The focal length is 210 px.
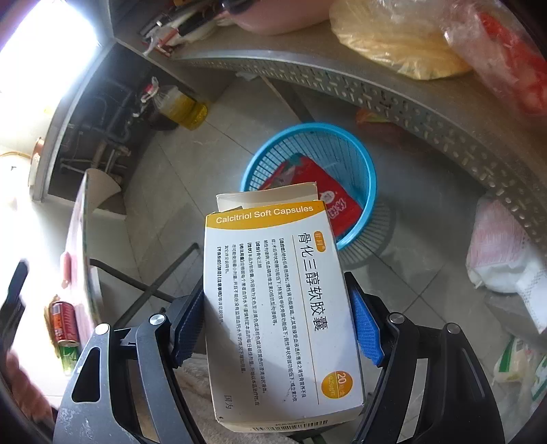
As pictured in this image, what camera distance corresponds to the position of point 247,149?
2.388 feet

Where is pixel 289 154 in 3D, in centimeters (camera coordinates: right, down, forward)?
(2.0, -15.7, 43.9)

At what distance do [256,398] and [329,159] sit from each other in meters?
0.44

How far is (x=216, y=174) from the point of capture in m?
0.79

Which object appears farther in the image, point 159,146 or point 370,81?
point 159,146

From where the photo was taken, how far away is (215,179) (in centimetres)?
78.1

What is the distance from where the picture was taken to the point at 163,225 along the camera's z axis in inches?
36.23

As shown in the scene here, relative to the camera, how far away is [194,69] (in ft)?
2.35

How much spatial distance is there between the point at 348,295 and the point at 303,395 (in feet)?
0.17

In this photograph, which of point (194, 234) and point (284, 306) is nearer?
point (284, 306)

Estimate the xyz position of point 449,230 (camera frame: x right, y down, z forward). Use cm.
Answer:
(40.0, 0.9, 37.6)

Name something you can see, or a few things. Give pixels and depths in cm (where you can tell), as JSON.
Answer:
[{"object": "blue basket", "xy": [359, 164]}, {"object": "medicine box", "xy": [273, 307], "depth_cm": 8.8}]

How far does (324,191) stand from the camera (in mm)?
428

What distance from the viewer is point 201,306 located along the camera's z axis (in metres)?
0.09

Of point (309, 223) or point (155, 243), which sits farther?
point (155, 243)

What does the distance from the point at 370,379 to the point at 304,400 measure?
50.9cm

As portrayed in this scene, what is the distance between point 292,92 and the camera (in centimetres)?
45.7

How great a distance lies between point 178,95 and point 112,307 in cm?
101.7
